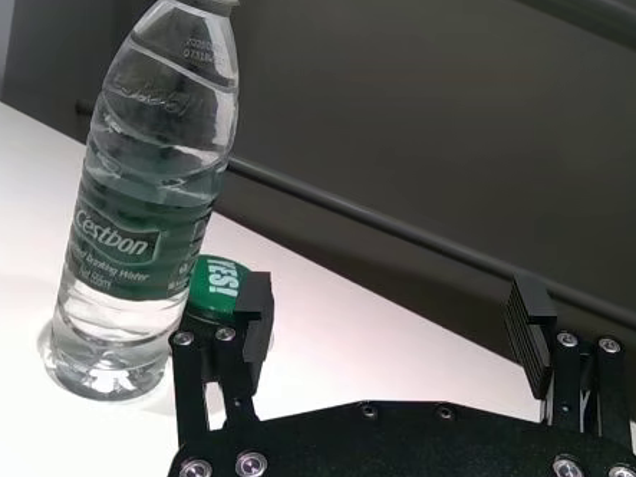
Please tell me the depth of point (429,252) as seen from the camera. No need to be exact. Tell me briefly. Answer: The camera is 100 centimetres from point (429,252).
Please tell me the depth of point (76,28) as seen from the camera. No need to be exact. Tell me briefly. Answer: The camera is 69 centimetres from point (76,28).
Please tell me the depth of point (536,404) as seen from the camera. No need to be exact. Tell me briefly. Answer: The camera is 44 centimetres from point (536,404).
